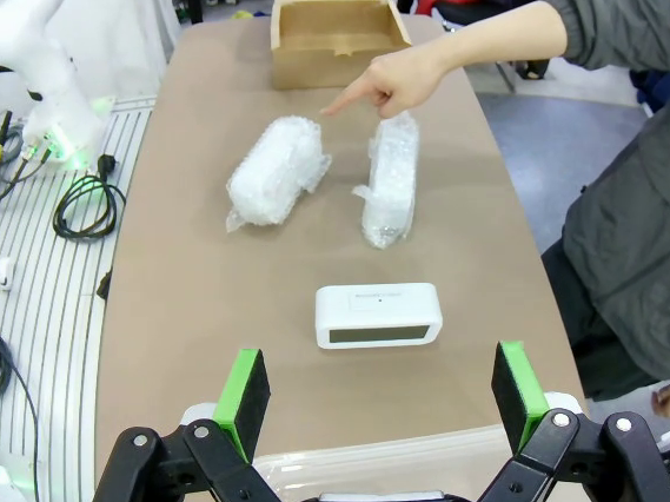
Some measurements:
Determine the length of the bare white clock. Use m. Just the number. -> 0.131
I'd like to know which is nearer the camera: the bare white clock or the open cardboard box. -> bare white clock
